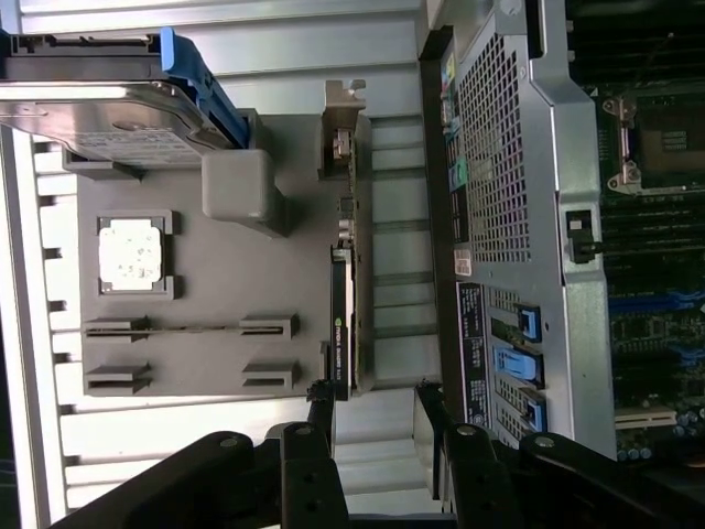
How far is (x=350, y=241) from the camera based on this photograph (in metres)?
0.25

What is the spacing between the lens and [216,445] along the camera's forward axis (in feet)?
0.32

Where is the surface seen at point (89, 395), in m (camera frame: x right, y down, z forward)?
(-0.182, 0.087, 0.299)

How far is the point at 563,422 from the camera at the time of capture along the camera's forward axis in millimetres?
170

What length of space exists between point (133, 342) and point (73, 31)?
9.43 inches

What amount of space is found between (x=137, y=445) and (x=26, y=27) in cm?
32.9

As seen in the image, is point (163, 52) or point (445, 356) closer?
point (163, 52)

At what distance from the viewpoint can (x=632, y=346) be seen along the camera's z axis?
0.31 meters

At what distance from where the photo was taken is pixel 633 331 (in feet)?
1.03

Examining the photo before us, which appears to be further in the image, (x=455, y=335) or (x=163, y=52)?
(x=455, y=335)

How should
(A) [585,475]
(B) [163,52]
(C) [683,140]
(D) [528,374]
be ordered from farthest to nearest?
(C) [683,140] → (D) [528,374] → (B) [163,52] → (A) [585,475]

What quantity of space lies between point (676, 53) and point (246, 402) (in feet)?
1.33

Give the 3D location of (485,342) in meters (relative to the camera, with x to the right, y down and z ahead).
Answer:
(0.097, 0.052, 0.312)

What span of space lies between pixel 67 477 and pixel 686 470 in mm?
460

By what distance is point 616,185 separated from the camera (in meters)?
0.31

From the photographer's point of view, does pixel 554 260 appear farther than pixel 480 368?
No

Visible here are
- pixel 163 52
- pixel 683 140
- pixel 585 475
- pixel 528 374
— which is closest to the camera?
pixel 585 475

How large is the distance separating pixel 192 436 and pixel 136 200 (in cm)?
18.5

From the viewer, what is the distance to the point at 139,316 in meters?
0.32

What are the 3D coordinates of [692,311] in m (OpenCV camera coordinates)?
(0.249, 0.030, 0.313)

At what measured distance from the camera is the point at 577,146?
0.16 m

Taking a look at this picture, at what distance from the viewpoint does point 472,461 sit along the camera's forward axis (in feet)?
0.30
